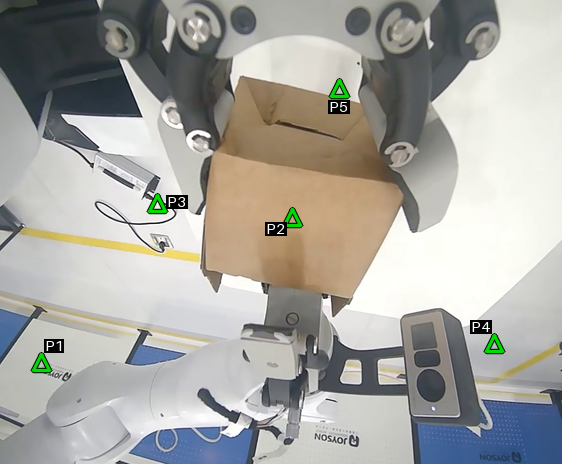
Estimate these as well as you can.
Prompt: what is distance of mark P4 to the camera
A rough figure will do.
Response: 191 cm

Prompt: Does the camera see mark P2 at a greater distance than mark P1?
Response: no

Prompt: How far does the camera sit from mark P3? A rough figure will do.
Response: 146 cm

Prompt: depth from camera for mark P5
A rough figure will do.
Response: 27 cm

